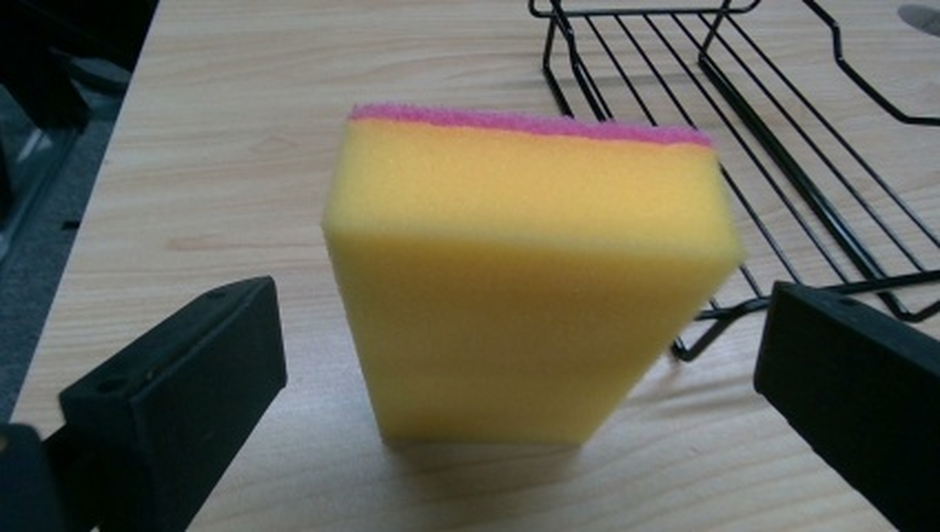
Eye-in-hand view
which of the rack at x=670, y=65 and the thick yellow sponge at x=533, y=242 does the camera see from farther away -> the rack
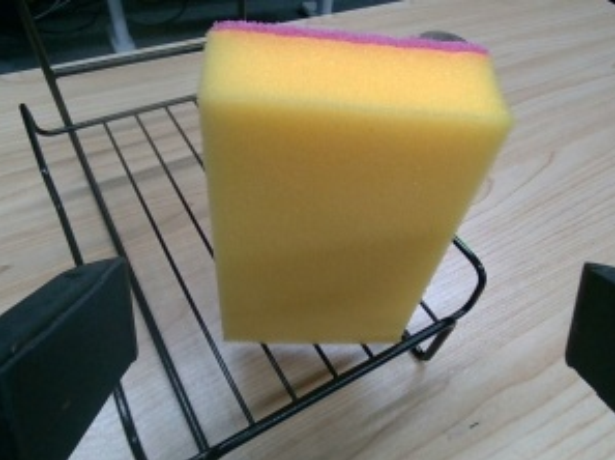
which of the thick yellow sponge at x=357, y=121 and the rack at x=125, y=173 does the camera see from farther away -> the rack
